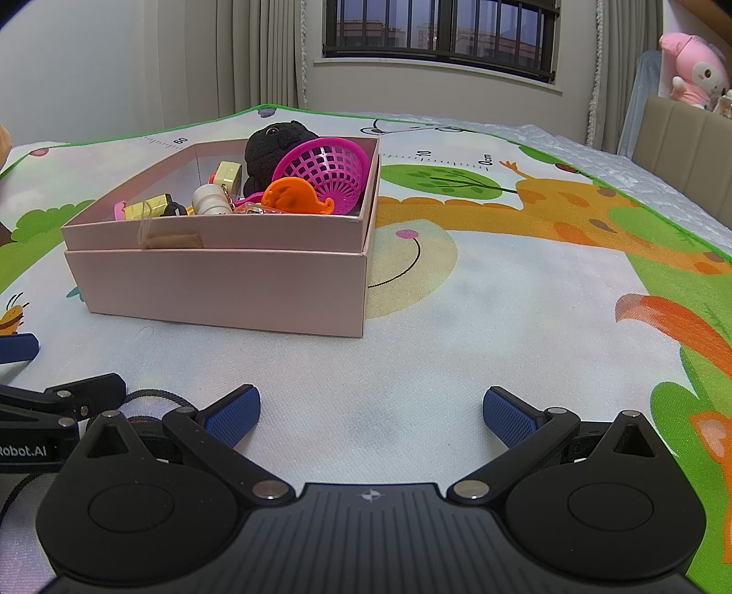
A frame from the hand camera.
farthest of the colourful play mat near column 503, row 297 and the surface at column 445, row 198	surface at column 445, row 198
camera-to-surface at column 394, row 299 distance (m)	0.201
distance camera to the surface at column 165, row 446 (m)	0.072
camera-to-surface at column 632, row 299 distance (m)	0.209
